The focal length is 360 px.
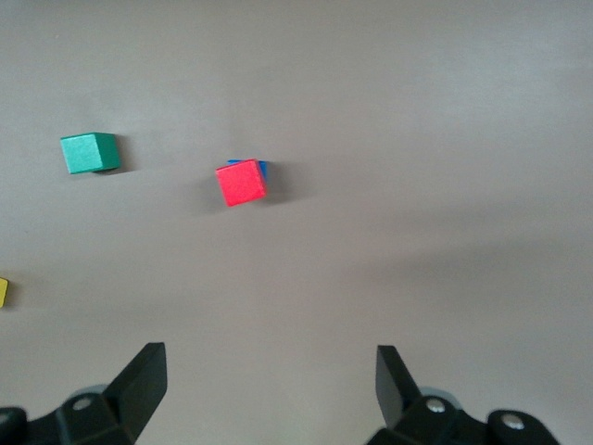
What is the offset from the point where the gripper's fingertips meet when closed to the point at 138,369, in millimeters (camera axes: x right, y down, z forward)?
(-46, -8, -37)

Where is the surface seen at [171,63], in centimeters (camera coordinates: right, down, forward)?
(-17.9, -22.6, 50.1)

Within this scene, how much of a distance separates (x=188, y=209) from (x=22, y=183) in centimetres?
25.3

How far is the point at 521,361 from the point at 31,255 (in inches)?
30.77

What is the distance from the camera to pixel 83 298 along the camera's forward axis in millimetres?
558

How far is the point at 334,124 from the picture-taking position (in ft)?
1.678

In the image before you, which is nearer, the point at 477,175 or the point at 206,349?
the point at 477,175

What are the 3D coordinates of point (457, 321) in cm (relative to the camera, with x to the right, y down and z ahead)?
(24.4, 15.0, 55.0)

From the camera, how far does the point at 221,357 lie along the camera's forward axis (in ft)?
1.862

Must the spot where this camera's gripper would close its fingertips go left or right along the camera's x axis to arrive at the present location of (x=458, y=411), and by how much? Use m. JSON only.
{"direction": "right", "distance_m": 0.057}

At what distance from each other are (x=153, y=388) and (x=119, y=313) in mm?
486

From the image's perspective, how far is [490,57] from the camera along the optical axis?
19.40 inches

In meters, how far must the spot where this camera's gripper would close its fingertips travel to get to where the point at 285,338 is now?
0.414

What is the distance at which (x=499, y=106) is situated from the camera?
1.648 feet

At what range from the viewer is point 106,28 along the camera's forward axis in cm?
49.5

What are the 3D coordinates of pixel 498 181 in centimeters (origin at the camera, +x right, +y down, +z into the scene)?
(29.0, -6.2, 51.8)

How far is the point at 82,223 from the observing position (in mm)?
541

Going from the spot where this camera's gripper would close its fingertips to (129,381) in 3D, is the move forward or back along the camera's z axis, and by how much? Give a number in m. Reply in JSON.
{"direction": "back", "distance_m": 0.045}

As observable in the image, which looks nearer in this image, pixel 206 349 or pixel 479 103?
pixel 479 103

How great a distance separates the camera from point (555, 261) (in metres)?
0.533

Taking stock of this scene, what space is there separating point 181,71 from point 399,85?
0.308m

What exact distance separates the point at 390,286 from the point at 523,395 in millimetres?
282

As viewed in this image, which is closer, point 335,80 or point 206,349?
point 335,80

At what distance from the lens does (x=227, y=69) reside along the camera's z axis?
1.645 feet

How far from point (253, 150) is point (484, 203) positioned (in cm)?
34.6
